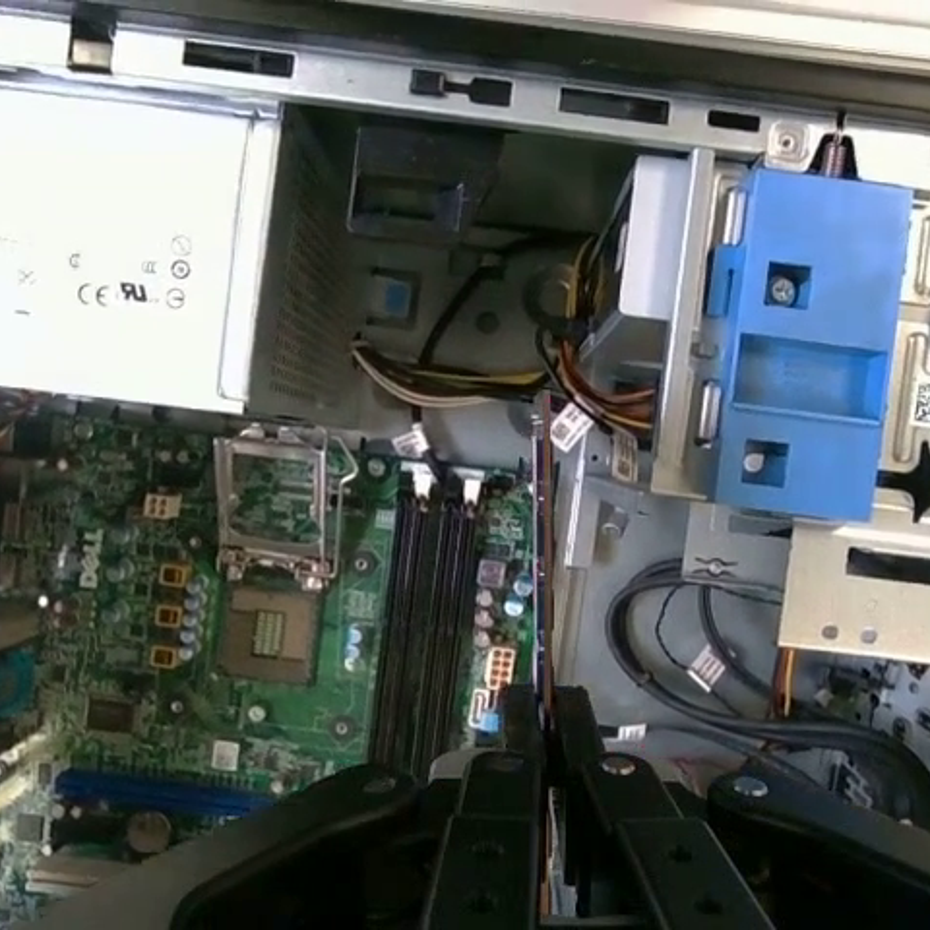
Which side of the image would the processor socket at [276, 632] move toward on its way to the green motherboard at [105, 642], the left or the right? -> left
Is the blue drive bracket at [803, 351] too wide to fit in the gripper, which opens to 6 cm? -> no
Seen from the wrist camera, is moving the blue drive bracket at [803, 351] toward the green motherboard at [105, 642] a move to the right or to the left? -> left
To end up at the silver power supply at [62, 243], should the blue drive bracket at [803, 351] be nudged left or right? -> left
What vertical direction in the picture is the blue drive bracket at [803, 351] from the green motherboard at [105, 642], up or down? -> up
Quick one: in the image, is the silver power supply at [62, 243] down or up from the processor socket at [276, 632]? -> up
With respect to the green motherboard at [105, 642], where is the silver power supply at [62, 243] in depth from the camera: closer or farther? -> closer
